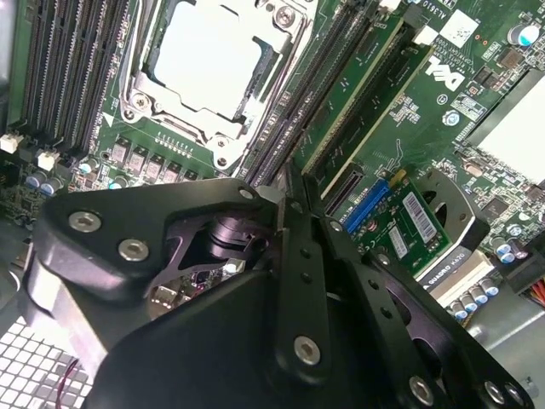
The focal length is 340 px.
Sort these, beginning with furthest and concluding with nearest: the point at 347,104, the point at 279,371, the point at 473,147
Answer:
the point at 473,147, the point at 347,104, the point at 279,371

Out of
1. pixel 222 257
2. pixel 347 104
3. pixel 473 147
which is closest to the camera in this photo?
pixel 222 257

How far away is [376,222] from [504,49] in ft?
0.329

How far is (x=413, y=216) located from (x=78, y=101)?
182 millimetres

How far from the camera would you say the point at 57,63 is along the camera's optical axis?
0.169 metres

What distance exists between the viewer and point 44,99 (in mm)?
181

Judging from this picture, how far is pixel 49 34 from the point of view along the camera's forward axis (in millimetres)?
165

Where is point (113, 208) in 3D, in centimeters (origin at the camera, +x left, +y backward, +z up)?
(3.8, -8.1, -0.2)

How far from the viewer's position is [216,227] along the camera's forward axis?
0.371ft

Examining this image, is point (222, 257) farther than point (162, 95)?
No

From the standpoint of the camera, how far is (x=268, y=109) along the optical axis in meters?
0.176

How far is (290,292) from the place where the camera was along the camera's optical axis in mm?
79

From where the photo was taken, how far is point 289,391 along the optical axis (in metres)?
0.061

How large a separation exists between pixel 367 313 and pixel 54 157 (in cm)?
18.2

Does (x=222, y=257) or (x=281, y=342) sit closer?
(x=281, y=342)

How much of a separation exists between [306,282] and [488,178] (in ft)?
0.519

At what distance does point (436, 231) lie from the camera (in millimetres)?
138

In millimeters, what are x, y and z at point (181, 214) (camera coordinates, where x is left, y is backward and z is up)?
(24, -91, -3)

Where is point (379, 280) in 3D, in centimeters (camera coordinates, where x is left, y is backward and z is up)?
(-3.3, -10.2, -2.4)

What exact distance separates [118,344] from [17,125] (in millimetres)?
182

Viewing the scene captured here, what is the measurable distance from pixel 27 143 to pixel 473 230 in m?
0.221

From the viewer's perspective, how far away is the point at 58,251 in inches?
2.60

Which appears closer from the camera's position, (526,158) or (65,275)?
(65,275)
